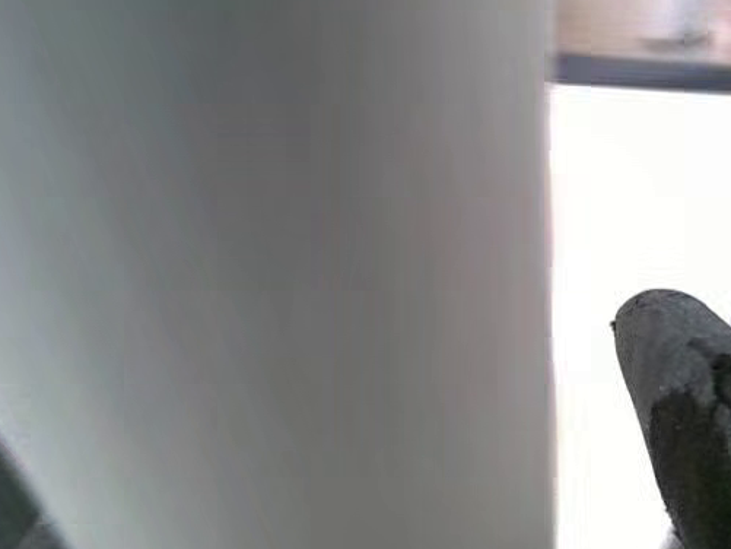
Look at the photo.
The surface at (689, 321) and the surface at (717, 266) are eleven inches apart.
Comparing the surface at (717, 266) and the surface at (689, 321), the smaller distance from the camera belongs to the surface at (689, 321).
Of the surface at (132, 69) and the surface at (676, 335), the more distant from the viewpoint is the surface at (676, 335).
Seen from the camera, the surface at (215, 336) lies at a depth of two inches.
